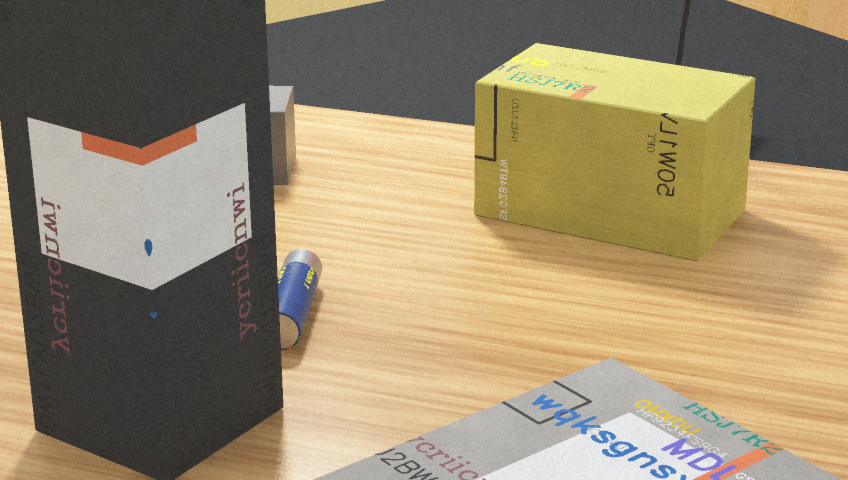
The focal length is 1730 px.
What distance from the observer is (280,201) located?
892 mm

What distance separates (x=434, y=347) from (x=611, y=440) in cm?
13.1

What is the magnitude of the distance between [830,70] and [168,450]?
587 millimetres

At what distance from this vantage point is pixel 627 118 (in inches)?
31.95

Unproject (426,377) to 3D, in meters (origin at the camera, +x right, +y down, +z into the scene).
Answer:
(0.001, 0.057, 0.721)

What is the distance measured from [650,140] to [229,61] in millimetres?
260

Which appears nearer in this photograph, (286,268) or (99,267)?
(99,267)

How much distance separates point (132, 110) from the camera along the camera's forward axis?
1.924 ft

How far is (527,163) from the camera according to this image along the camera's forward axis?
0.847 meters

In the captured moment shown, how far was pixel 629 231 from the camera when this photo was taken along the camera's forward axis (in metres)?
0.834

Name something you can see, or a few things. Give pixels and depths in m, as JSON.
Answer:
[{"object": "box", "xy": [613, 148], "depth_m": 0.821}]

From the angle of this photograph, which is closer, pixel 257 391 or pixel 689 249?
pixel 257 391

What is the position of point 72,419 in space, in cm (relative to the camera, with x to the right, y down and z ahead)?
(-13.5, 6.9, 66.6)

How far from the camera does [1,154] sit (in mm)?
955

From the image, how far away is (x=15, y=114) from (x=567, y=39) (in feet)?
1.888

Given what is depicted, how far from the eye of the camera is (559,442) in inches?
24.91

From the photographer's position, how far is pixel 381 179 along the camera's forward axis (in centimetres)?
91.8

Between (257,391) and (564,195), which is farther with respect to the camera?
(564,195)
